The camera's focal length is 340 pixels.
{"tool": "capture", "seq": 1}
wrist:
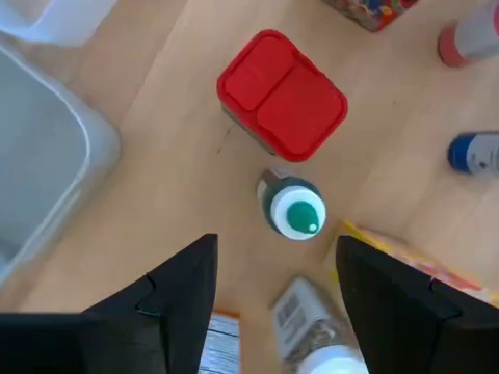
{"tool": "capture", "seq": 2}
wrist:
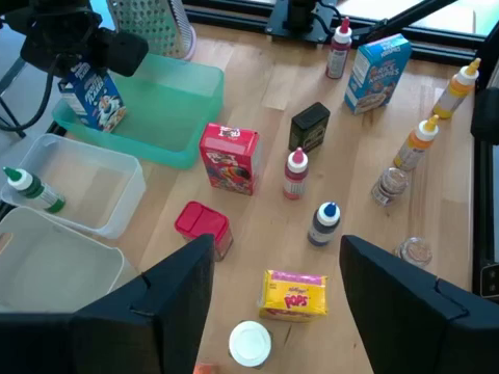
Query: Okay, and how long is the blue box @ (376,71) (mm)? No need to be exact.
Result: about 134 millimetres
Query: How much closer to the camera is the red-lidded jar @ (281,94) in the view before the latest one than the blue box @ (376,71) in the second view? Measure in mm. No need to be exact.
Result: 346 millimetres
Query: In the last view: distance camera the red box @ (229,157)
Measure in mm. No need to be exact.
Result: about 460 millimetres
